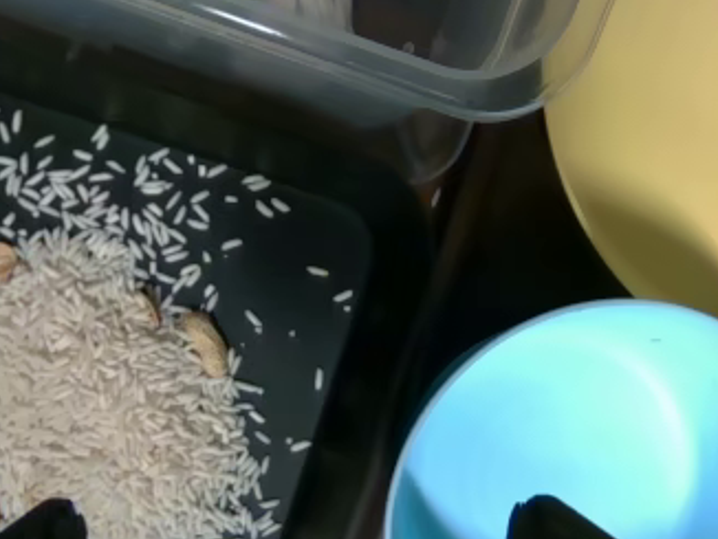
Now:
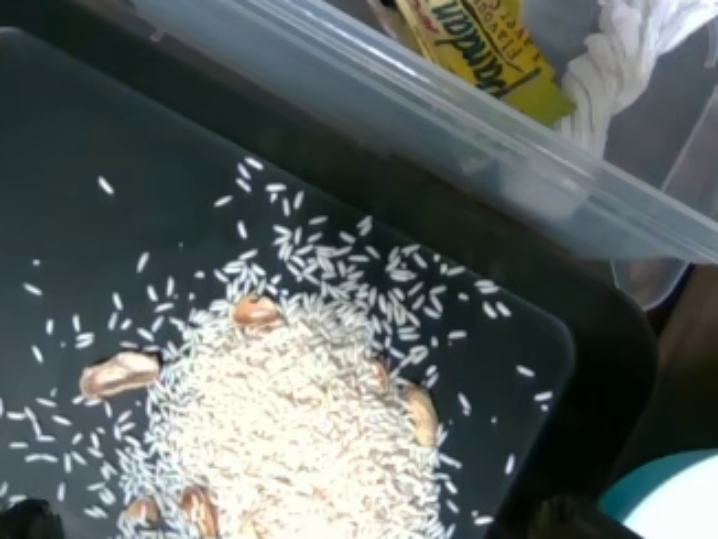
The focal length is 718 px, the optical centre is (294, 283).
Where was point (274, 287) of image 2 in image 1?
[8, 229]
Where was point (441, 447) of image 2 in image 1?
[236, 375]
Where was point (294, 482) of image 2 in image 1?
[68, 447]
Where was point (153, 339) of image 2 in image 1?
out of view
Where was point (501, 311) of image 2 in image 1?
[277, 208]
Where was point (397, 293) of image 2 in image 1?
[153, 209]
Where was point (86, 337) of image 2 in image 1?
out of view
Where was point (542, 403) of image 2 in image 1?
[344, 304]
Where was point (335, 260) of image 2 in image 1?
[74, 184]
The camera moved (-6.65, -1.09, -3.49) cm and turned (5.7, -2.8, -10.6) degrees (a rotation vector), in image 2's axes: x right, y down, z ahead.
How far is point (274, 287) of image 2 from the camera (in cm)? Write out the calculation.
In image 1: (8, 229)
Lens distortion: small
Corrected for the turn = (8, 229) rotated by (-5.7, 2.8, 10.6) degrees = (57, 253)
Parallax in x = 57 − 274 = -217 px
Pixels from centre = 57 − 294 = -237 px
Depth = (focal length × move right − pixels from centre × move ahead) / parallax = (718 × (-6.65) − (-237) × (-3.49)) / (-217) = (-4774.7 − 827.13) / (-217) = -5601.83 / (-217) = 25.8 cm
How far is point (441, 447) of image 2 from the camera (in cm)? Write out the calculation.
In image 1: (236, 375)
Lens distortion: small
Corrected for the turn = (236, 375) rotated by (-5.7, 2.8, 10.6) degrees = (248, 439)
Parallax in x = 248 − 441 = -193 px
Pixels from centre = 248 − 294 = -46 px
Depth = (focal length × move right − pixels from centre × move ahead) / parallax = (718 × (-6.65) − (-46) × (-3.49)) / (-193) = (-4774.7 − 160.54) / (-193) = -4935.24 / (-193) = 25.6 cm
